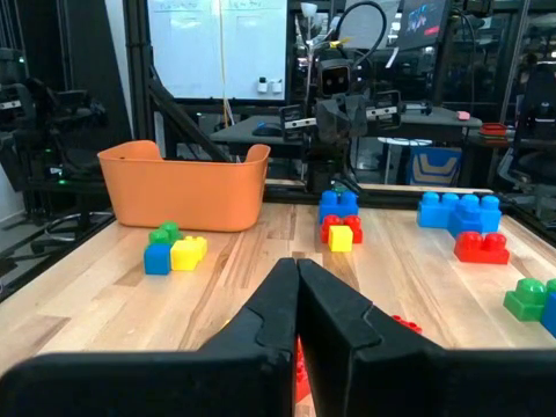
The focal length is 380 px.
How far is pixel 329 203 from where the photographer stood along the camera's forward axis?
0.64 m

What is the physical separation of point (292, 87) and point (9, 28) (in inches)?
78.61

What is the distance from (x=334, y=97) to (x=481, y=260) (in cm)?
31.6

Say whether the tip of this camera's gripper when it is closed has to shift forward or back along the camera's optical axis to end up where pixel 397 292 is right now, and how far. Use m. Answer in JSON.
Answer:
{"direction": "forward", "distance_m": 0.352}

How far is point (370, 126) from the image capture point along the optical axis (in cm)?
59.0

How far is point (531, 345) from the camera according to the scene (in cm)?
37.5

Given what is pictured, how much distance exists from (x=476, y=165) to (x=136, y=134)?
249.8cm

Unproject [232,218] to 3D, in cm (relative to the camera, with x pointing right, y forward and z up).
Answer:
(-7.4, 60.1, -1.6)

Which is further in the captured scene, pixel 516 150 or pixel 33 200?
pixel 33 200

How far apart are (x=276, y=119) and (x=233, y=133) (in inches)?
14.04

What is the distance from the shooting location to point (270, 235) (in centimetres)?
61.4

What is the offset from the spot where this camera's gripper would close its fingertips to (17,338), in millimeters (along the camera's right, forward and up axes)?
(-259, 242, -108)

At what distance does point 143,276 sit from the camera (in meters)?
0.47

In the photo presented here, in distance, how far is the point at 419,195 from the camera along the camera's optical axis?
80.4cm

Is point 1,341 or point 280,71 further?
point 280,71

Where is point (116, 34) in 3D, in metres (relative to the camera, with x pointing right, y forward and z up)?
(-1.352, 3.074, 1.459)

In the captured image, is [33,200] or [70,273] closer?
[70,273]

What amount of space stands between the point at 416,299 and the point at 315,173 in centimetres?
36.2

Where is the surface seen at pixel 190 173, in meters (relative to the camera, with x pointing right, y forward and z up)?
(-0.134, 0.570, 0.054)

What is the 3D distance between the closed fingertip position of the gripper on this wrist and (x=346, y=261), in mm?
441

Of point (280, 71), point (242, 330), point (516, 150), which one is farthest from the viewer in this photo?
point (280, 71)

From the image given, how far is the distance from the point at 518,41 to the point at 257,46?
2.40 m

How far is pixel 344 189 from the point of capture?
2.578 ft

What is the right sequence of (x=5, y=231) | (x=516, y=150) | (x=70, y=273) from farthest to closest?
(x=5, y=231) > (x=516, y=150) > (x=70, y=273)

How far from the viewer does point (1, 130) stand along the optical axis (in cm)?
74.4

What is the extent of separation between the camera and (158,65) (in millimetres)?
3199

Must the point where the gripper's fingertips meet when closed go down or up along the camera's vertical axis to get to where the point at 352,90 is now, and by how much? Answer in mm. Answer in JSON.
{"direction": "up", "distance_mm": 201}
